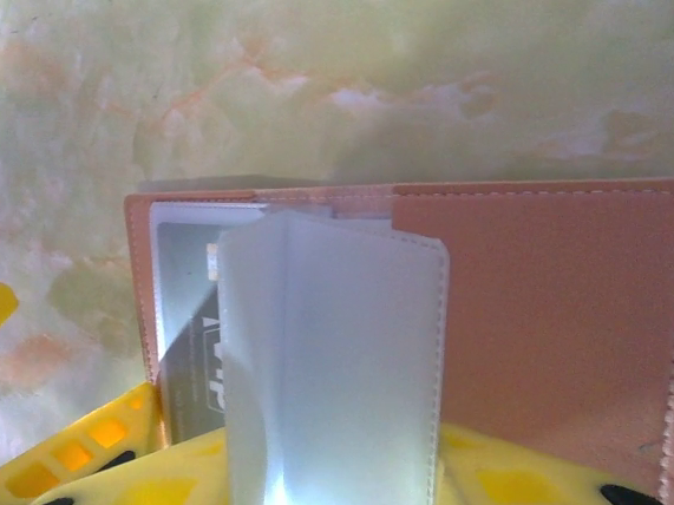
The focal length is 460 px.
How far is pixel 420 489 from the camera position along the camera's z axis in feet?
0.261

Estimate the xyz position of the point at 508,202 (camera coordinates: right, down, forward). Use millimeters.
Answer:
(36, -10, 97)

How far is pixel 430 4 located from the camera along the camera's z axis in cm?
10.5

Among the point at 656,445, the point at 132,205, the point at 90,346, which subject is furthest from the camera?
the point at 90,346

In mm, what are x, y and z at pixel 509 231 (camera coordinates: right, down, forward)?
(36, -4, 98)

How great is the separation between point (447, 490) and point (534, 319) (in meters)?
0.045

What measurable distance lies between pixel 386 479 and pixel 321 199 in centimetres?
7.1

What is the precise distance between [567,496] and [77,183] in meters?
0.193

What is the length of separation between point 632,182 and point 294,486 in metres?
0.088

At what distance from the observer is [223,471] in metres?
0.070

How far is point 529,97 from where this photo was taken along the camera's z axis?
0.097 m

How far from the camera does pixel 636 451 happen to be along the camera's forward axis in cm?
9.3

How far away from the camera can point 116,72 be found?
16.4 centimetres

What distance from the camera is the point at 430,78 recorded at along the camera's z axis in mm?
107

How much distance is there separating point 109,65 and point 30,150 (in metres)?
0.067

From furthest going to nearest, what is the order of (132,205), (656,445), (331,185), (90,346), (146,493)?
(90,346) → (132,205) → (331,185) → (656,445) → (146,493)

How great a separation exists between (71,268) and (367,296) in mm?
164

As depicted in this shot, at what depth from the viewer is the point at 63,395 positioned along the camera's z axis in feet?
0.683

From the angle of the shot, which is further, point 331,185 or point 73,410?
point 73,410

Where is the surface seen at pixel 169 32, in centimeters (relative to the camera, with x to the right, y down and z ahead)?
(-5.4, -7.1, 14.8)

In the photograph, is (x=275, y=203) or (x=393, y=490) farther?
(x=275, y=203)

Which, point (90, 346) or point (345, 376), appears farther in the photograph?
point (90, 346)

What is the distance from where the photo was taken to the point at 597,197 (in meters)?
0.091
